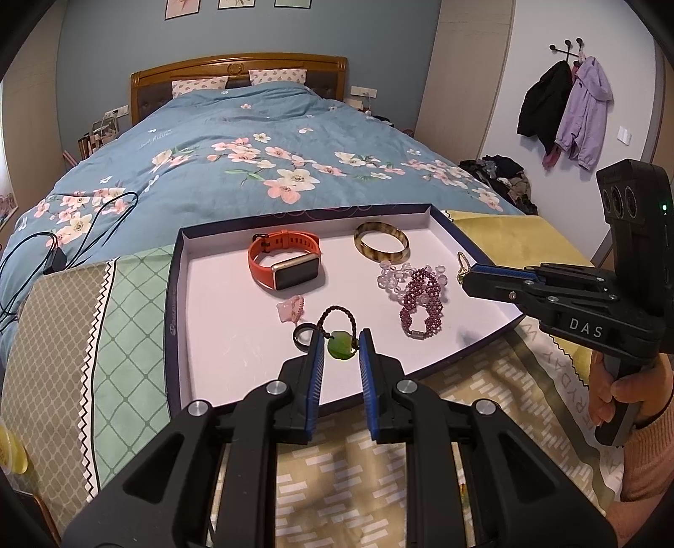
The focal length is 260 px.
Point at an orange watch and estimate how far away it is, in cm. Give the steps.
Position in the image: (295, 271)
Edges: (248, 264), (320, 254)
Span in the image = √((320 − 248)² + (264 − 254)²) = 73 px
Real span ≈ 6.2 cm
Depth = focal length × real span / span in the image = 260 × 6.2 / 73 = 22.1 cm
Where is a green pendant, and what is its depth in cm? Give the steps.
Position in the image: (340, 349)
Edges: (336, 331), (344, 360)
Span in the image = √((344 − 336)² + (360 − 331)²) = 30 px
Real span ≈ 1.6 cm
Depth = focal length × real span / span in the image = 260 × 1.6 / 30 = 13.9 cm
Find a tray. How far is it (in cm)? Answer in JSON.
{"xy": [228, 343], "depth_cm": 17.4}
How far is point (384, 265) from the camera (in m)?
0.246
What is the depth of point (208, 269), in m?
0.223
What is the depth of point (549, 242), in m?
0.381
